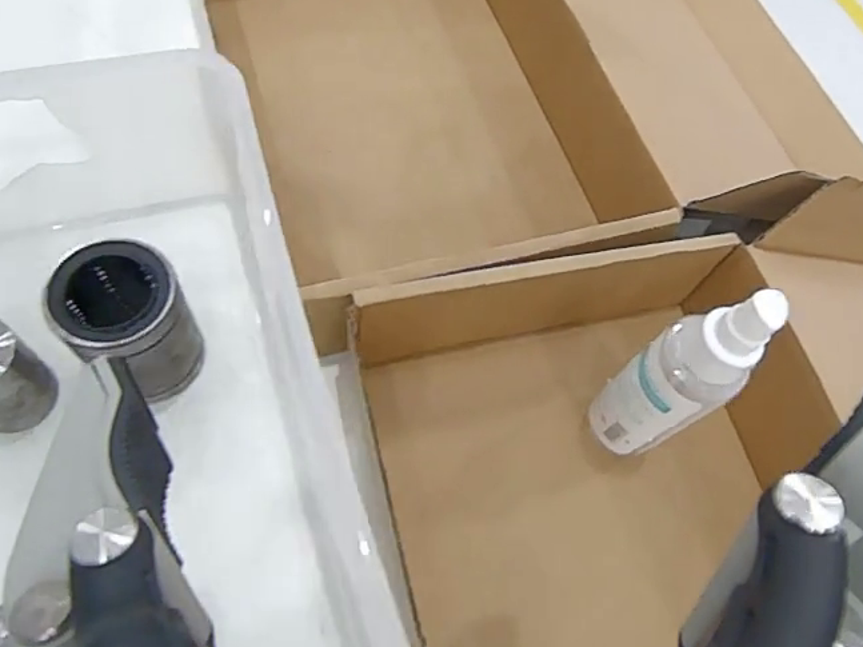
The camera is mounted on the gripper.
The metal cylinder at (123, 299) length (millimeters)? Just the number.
76
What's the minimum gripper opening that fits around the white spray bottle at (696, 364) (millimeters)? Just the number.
39
